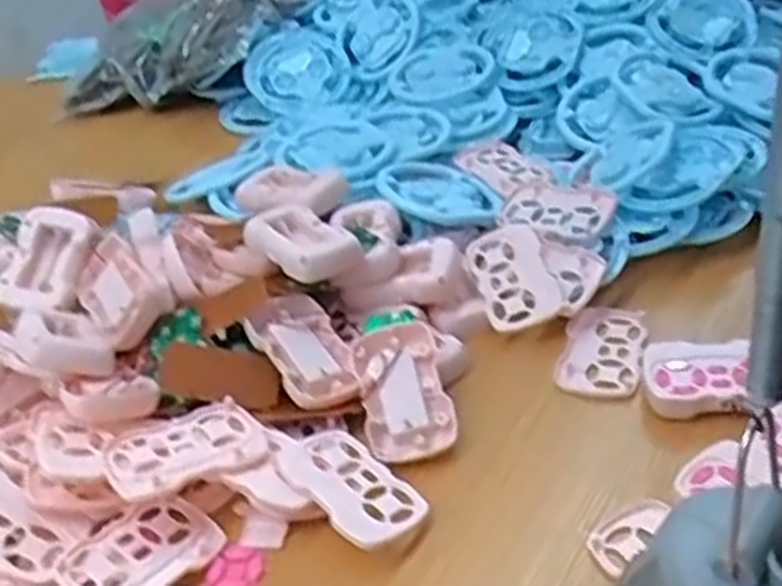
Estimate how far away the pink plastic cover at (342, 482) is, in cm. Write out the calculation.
Endpoints: (302, 438), (402, 537)
Actual size ≈ 8.1 cm
Size in pixels = sqrt((402 - 302)^2 + (537 - 438)^2) = 141 px
Focal length ≈ 860 px
Distance from the camera = focal length * actual size / size in pixels = 860 * 8.1 / 141 = 49.4 cm
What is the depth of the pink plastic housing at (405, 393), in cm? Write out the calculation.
Endpoints: (382, 308), (420, 460)
Actual size ≈ 9.9 cm
Size in pixels = sqrt((420 - 382)^2 + (460 - 308)^2) = 157 px
Distance from the camera = focal length * actual size / size in pixels = 860 * 9.9 / 157 = 54.2 cm
